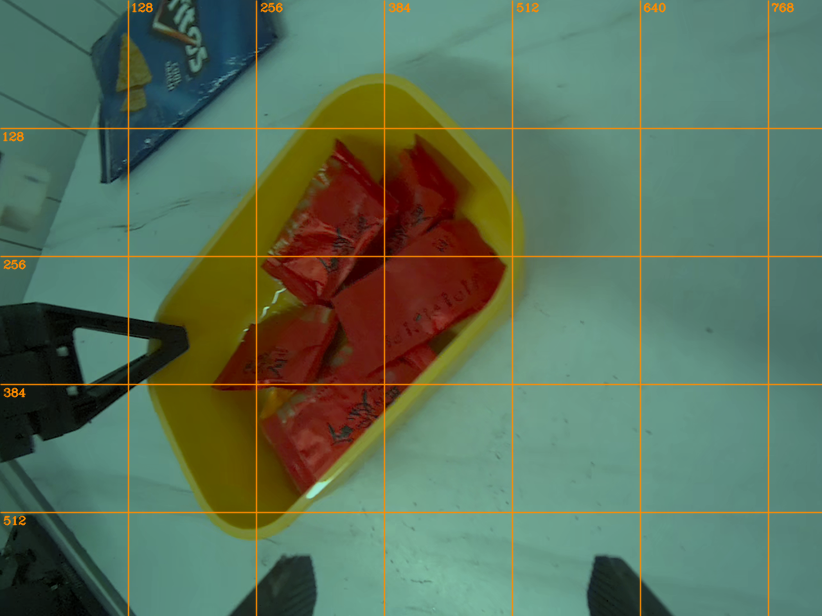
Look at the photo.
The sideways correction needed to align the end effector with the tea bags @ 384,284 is four centimetres left.
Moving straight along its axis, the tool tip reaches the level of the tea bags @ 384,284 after eighteen centimetres.
